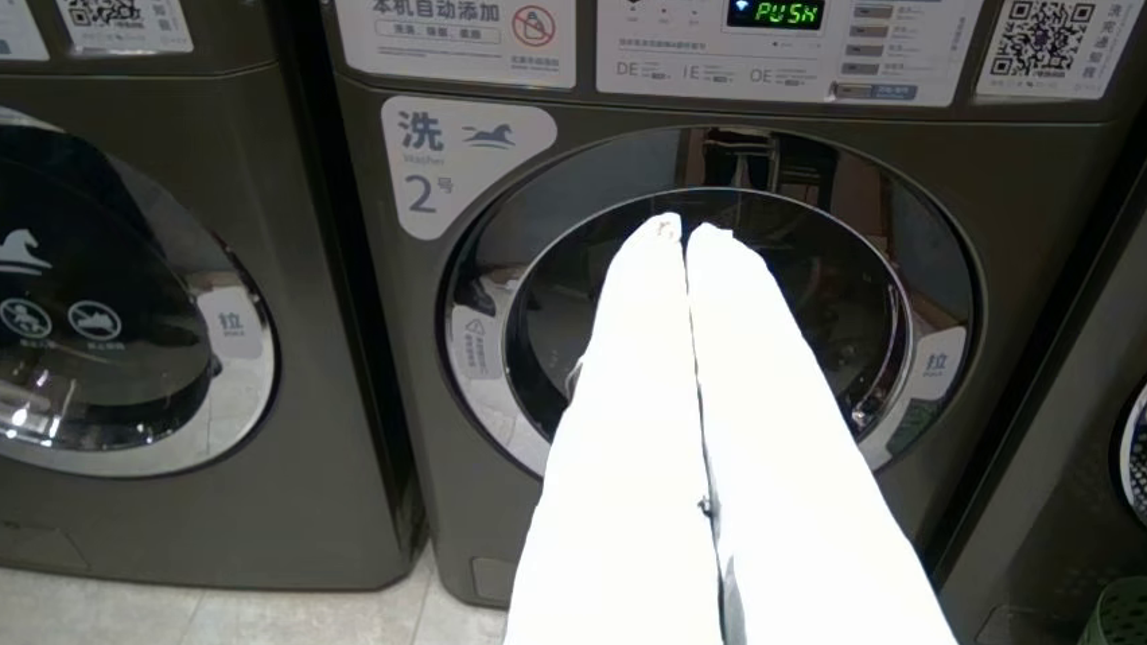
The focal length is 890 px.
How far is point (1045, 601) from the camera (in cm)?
114.8
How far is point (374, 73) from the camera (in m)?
0.72
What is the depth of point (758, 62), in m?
0.68
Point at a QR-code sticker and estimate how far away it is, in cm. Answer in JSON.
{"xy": [1060, 41], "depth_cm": 66.3}
